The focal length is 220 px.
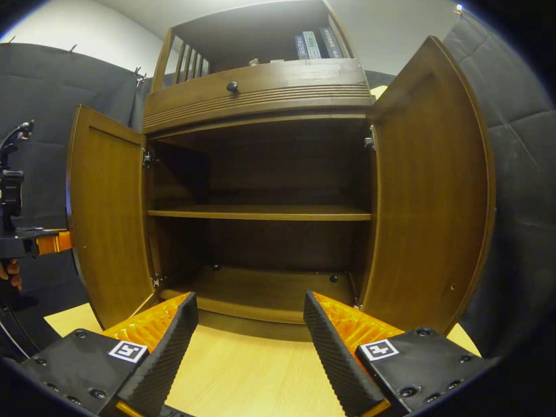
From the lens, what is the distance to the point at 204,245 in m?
0.834

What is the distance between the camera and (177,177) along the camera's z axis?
640mm

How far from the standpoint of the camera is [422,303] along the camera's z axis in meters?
0.190

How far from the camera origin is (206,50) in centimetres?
74.7

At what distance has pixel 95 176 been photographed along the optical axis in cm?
32.0

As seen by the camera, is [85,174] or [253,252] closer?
[85,174]

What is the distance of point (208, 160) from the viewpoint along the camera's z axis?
79.7 centimetres

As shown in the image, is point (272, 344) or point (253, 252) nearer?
point (272, 344)

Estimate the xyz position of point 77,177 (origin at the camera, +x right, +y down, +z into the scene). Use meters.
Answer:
(-0.361, -0.064, 0.270)

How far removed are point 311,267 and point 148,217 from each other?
25.38 inches

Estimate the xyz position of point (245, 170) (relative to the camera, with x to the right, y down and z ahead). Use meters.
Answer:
(-0.119, -0.159, 0.788)

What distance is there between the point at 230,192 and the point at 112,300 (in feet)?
1.915

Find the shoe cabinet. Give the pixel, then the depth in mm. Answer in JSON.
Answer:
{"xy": [256, 91], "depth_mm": 424}

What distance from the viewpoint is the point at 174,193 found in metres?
0.631

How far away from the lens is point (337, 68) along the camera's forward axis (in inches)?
15.47

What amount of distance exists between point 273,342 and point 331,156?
27.35 inches

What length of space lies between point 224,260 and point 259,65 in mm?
822

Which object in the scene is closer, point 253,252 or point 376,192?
point 376,192
